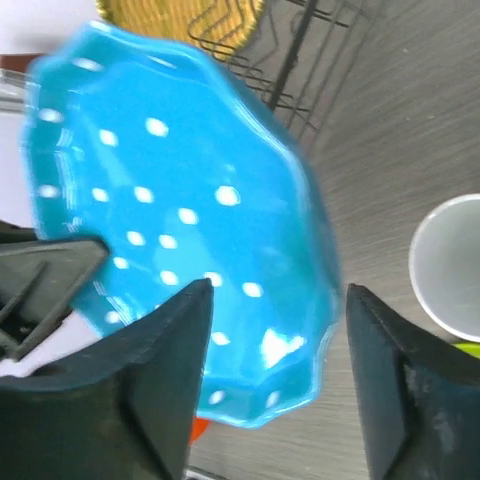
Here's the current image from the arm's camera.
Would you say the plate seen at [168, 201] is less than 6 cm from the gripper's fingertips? no
